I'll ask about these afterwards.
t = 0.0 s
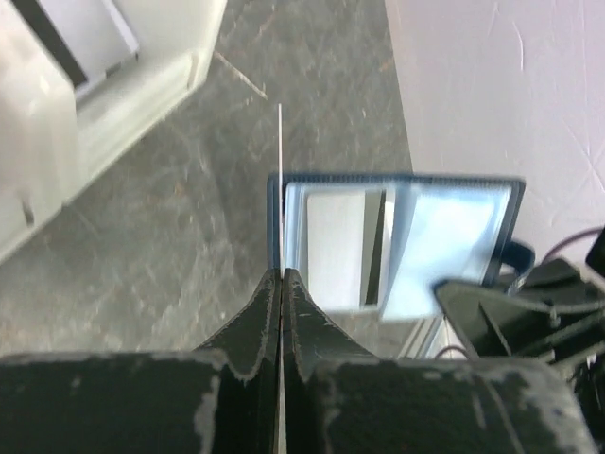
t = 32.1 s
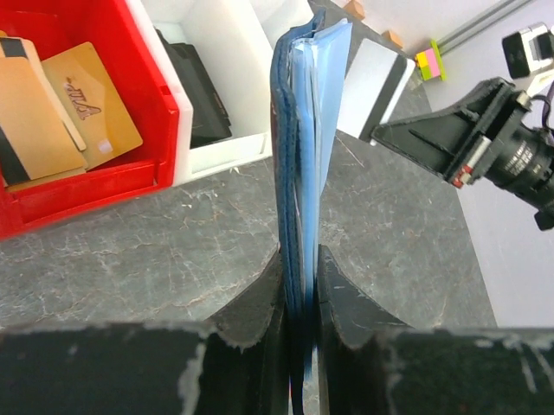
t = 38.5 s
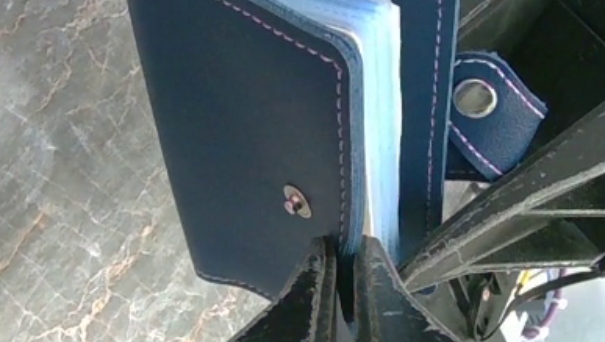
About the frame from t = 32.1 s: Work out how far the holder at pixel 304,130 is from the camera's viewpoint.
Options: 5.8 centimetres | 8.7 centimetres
8.7 centimetres
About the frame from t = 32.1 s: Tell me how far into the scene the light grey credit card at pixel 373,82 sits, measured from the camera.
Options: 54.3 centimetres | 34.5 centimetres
34.5 centimetres
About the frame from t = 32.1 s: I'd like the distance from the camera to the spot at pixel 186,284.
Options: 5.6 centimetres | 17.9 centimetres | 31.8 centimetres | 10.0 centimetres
31.8 centimetres
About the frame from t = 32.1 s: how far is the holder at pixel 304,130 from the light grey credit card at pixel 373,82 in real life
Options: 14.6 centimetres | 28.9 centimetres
28.9 centimetres
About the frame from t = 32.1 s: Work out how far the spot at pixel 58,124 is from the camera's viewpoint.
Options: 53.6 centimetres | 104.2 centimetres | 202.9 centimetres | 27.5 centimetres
27.5 centimetres
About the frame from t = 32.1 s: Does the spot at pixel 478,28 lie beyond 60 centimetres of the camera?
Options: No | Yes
Yes
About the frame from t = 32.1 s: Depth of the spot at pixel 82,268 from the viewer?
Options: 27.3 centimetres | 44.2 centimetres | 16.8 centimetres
27.3 centimetres
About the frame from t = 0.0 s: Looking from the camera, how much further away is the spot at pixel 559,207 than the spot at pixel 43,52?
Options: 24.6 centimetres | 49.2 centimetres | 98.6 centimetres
49.2 centimetres
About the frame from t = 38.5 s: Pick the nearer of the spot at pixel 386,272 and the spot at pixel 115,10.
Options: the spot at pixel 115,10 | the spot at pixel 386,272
the spot at pixel 386,272
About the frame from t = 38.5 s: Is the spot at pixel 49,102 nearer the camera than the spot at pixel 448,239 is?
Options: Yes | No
No
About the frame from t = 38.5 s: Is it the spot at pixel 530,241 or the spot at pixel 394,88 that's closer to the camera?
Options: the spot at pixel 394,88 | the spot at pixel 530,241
the spot at pixel 394,88
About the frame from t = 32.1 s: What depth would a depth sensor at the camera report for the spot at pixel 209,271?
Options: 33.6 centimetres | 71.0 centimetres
33.6 centimetres
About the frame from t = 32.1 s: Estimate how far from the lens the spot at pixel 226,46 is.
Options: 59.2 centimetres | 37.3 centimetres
37.3 centimetres
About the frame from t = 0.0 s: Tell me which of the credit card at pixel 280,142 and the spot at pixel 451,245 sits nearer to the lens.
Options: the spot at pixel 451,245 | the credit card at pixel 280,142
the spot at pixel 451,245
